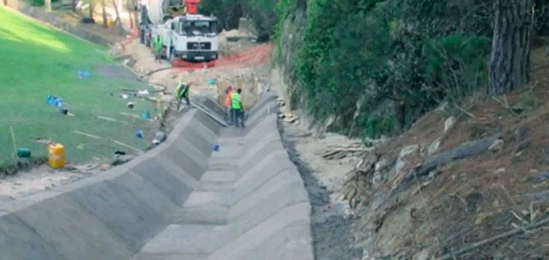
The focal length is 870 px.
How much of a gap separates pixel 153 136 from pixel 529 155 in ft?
54.2

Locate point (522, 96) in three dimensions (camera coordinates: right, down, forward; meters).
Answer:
(3.44, -0.47, 12.25)

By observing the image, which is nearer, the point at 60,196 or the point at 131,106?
the point at 60,196

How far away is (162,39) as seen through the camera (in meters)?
48.7

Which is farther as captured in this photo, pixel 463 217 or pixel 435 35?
pixel 435 35

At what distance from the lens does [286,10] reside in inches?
1361

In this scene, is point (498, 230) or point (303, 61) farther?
point (303, 61)

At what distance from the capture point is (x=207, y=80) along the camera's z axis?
4220cm

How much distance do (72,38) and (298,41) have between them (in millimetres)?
35410

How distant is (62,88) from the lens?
34.0 metres

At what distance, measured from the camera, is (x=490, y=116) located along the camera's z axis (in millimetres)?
12145

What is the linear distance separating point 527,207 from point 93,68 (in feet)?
128

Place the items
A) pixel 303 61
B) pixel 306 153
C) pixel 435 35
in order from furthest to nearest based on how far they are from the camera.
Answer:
pixel 303 61 > pixel 306 153 > pixel 435 35

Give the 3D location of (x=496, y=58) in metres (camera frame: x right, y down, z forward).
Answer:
(3.30, -1.07, 13.10)

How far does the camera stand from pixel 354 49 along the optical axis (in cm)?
1923

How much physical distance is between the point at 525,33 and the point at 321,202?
15.0ft

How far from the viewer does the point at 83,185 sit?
49.2 ft

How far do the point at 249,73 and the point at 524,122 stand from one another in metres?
32.7

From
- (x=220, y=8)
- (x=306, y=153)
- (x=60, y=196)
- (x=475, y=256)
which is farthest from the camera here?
(x=220, y=8)

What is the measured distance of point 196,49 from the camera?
4502 centimetres

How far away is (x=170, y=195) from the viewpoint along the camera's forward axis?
18.7 metres

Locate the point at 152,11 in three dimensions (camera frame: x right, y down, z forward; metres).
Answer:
(-7.44, -7.21, 53.00)

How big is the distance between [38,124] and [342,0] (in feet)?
28.1
